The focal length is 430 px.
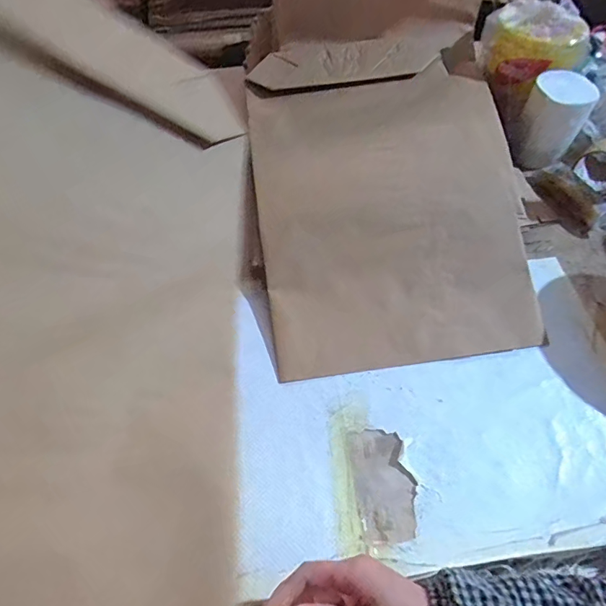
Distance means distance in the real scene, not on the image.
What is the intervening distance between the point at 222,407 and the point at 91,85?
328 mm

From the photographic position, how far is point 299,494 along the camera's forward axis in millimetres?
469

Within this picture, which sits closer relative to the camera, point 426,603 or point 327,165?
point 426,603

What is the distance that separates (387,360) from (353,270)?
0.136 meters

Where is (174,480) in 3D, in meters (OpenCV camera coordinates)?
(-0.112, 0.155, 0.374)

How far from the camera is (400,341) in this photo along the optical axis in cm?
57.0

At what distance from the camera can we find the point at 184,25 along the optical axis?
1418mm

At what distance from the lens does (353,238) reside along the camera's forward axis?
2.021 ft

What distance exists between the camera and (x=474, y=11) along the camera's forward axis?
846 millimetres

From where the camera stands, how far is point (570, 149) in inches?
32.07

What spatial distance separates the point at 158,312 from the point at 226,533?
21.0cm

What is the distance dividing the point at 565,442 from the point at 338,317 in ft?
1.019

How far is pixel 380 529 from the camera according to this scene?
45.4 centimetres

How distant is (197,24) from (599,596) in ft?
5.495

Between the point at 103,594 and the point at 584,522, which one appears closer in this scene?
the point at 103,594

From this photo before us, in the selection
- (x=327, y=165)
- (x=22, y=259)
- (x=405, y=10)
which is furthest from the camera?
(x=405, y=10)

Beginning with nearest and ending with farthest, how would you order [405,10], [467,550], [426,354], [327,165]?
[467,550], [426,354], [327,165], [405,10]

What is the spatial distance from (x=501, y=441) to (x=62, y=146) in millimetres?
553

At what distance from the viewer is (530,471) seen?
48.6 centimetres

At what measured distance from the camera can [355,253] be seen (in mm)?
613

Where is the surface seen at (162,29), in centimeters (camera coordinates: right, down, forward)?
(-46.3, -90.3, 141.0)

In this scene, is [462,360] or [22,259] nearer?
[22,259]

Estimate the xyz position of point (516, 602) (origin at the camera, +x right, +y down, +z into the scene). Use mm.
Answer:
(158, 222, 317)
